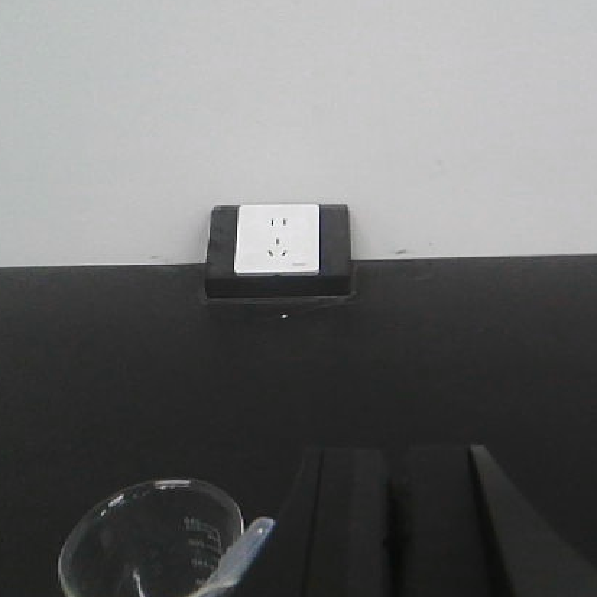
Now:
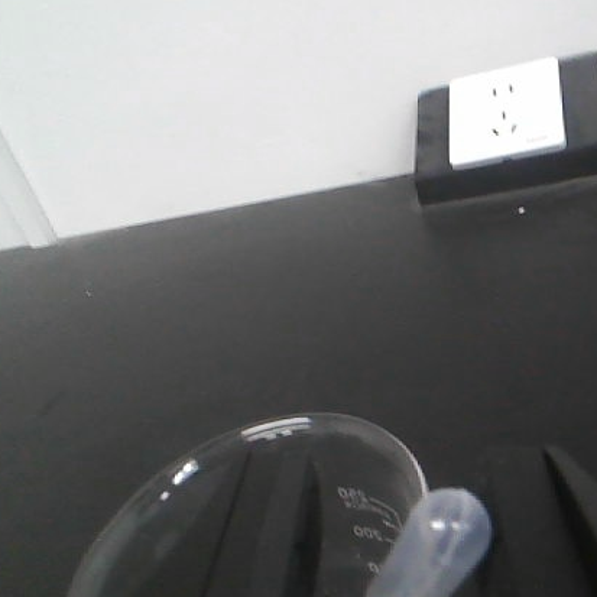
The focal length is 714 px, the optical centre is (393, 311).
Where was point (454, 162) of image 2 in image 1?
[237, 270]
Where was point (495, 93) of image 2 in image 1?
[272, 222]
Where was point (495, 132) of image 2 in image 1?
[270, 252]
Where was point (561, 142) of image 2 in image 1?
[316, 269]
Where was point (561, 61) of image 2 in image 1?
[321, 208]
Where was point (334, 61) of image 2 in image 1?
[146, 171]
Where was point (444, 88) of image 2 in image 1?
[234, 210]
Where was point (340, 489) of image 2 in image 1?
[186, 518]
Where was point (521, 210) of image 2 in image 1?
[283, 316]
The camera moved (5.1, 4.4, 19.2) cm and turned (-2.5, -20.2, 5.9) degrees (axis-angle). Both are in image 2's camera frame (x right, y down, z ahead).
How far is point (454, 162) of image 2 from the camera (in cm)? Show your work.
Same point in image 1: (237, 270)
Lens distortion: small
Without the rotation = (237, 270) rotated by (2.5, 20.2, -5.9) degrees = (486, 242)
Parallax in y = 242 − 162 = 80 px
Pixels from centre = 242 − 311 = -69 px
Depth = (focal length × move down − pixels from centre × move ahead) / parallax = (714 × 4.4 − (-69) × 19.2) / 80 = (3141.6 − (-1324.8)) / 80 = 4466.4 / 80 = 55.8 cm
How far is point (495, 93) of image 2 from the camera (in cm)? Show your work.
Same point in image 1: (272, 222)
Lens distortion: small
Without the rotation = (272, 222) rotated by (2.5, 20.2, -5.9) degrees = (516, 190)
Parallax in y = 190 − 93 = 97 px
Pixels from centre = 190 − 311 = -121 px
Depth = (focal length × move down − pixels from centre × move ahead) / parallax = (714 × 4.4 − (-121) × 19.2) / 97 = (3141.6 − (-2323.2)) / 97 = 5464.8 / 97 = 56.3 cm
